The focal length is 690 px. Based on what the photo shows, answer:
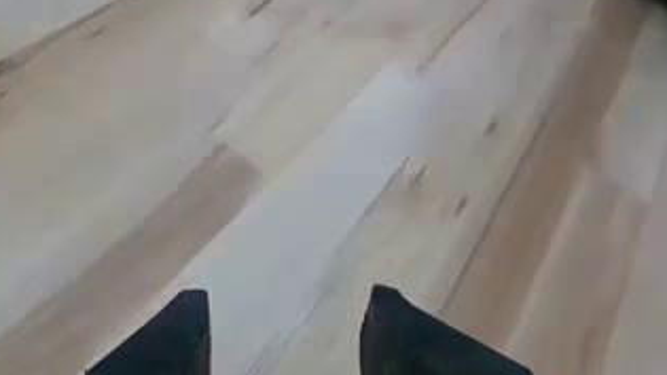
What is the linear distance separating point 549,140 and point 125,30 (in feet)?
0.879

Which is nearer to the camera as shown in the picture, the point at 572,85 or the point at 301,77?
the point at 301,77

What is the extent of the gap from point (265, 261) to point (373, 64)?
0.581 feet

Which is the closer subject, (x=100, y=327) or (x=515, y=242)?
(x=100, y=327)

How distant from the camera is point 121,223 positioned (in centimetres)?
27.9

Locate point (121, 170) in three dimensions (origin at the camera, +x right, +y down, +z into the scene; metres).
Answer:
(-0.095, -0.008, 0.296)

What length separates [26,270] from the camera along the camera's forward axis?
247 millimetres

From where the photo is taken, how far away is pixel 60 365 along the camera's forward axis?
0.230 meters

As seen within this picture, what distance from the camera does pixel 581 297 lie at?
373mm

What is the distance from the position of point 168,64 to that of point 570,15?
365 mm

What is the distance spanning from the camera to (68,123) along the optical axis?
29.9cm

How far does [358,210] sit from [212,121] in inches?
3.34

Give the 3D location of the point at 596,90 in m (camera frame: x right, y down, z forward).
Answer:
(0.182, -0.069, 0.523)

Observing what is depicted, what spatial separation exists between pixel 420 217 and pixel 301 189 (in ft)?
0.214

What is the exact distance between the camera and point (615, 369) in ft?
1.150

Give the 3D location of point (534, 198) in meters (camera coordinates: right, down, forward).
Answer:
(0.111, 0.006, 0.412)

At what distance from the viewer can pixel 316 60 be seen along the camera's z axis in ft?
1.341

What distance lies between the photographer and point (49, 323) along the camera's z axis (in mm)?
238

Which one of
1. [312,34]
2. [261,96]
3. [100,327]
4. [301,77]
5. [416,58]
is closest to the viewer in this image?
[100,327]

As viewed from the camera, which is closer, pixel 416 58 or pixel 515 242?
pixel 515 242

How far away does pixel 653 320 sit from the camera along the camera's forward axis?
38.6 cm

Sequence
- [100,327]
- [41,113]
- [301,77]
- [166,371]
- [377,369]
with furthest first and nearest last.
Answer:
[301,77] → [41,113] → [100,327] → [377,369] → [166,371]

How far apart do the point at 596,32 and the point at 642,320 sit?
0.930ft
